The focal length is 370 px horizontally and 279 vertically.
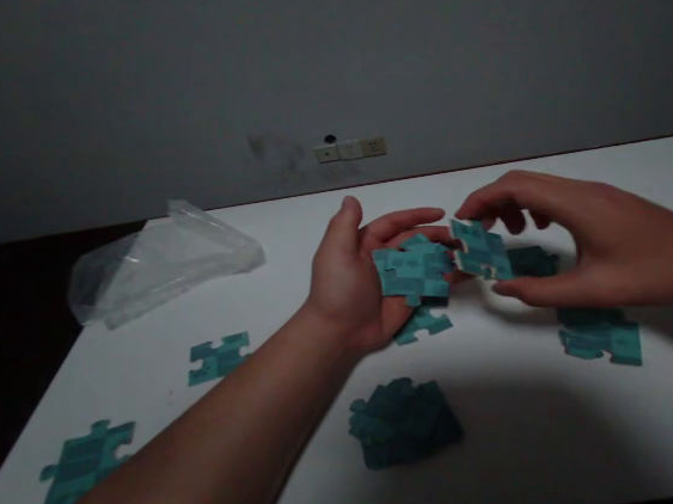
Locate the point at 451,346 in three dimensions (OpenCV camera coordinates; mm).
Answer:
(94, 102, 291)

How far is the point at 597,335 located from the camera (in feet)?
0.855

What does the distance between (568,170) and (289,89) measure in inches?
39.54

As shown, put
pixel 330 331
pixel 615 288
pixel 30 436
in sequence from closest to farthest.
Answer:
pixel 615 288, pixel 330 331, pixel 30 436

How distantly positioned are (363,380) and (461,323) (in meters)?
0.101

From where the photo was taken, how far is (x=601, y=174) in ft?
1.470

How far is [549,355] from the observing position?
262 mm

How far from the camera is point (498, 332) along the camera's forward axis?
0.951 feet

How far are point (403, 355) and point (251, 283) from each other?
19.8 centimetres

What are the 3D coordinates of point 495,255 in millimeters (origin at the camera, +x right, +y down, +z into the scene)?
(101, 3, 221)

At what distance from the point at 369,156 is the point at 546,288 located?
1.213m

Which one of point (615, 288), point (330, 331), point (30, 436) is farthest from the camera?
point (30, 436)

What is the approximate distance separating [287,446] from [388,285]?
15.1 centimetres

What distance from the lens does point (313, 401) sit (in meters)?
0.260

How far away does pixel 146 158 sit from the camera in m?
1.267

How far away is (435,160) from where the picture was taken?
131.2 cm

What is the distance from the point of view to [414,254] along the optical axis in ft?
0.934

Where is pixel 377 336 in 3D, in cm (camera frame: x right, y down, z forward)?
(3.0, 8.0, 26.7)

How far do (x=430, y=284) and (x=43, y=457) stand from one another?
0.341 meters

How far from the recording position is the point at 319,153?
1.313 metres

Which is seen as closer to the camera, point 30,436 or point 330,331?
point 330,331

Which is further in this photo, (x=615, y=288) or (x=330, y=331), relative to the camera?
(x=330, y=331)
